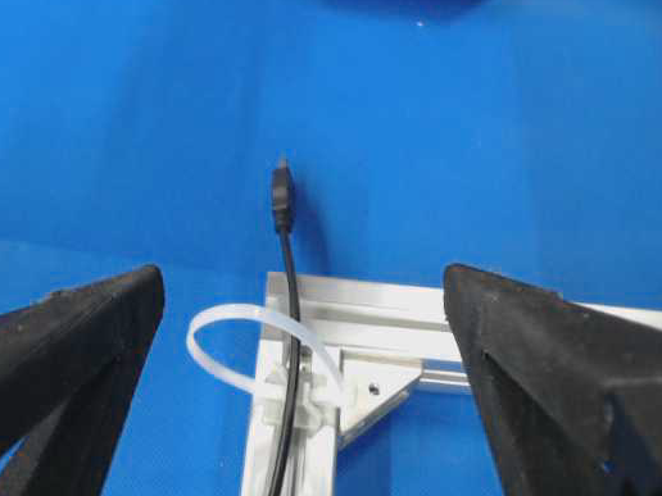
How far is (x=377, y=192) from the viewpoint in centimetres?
37.8

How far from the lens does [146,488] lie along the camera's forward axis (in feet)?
0.95

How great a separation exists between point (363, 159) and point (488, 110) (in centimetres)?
7.1

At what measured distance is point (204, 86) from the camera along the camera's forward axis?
418mm

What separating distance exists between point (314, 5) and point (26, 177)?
18.4 cm

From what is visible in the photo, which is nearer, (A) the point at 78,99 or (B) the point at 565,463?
(B) the point at 565,463

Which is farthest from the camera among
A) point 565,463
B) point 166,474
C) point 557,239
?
point 557,239

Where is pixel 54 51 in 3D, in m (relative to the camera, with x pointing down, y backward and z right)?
(-0.102, -0.430, -0.144)

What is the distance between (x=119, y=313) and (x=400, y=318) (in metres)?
0.18

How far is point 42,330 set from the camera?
104 mm

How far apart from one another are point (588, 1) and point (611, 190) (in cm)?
13.9

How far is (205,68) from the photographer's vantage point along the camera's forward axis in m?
0.43

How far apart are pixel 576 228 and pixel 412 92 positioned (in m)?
0.11

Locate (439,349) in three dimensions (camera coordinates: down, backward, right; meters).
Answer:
(0.035, -0.288, 0.037)

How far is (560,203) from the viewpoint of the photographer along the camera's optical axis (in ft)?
1.24

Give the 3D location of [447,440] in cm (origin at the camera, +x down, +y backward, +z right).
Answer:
(7.1, -30.9, 4.3)

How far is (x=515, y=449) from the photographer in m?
0.13

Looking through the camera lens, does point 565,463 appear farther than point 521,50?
No

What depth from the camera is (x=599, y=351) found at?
95 mm

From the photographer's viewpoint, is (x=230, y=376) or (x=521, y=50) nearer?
(x=230, y=376)

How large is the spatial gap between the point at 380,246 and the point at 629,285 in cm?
10.6

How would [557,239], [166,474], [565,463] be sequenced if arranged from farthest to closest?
[557,239], [166,474], [565,463]

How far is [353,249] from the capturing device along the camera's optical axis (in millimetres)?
358
